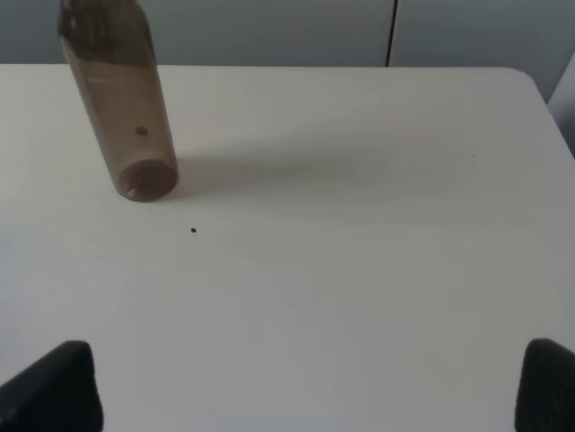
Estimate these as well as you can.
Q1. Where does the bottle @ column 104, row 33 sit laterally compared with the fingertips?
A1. Approximately 12.3 centimetres to the left.

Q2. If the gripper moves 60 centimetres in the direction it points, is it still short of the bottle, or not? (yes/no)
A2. no

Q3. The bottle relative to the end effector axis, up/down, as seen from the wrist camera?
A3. Shift 4.3 centimetres up to line up.

